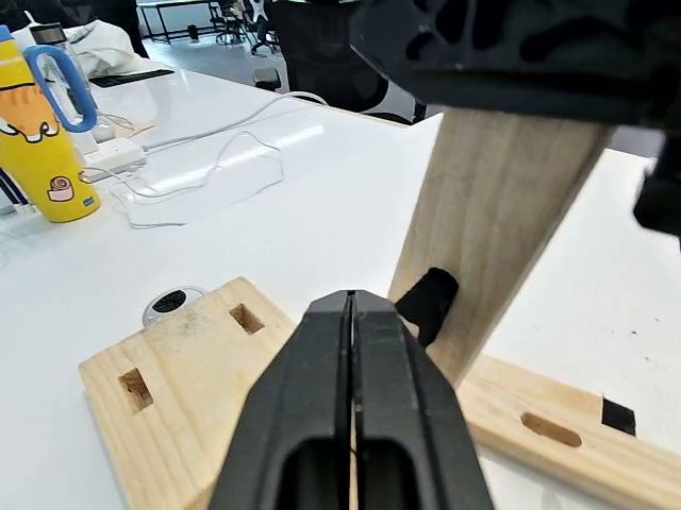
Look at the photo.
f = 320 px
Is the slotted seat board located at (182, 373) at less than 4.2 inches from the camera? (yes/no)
no
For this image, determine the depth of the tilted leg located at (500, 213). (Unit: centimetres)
About 9.2 centimetres.
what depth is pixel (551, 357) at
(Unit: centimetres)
It's 24.5 centimetres away.
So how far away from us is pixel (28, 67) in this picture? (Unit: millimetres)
About 355 millimetres.
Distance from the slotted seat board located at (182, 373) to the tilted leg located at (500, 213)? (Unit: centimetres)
My estimate is 22.2 centimetres.
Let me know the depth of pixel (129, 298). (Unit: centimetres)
It's roughly 31.4 centimetres from the lens.
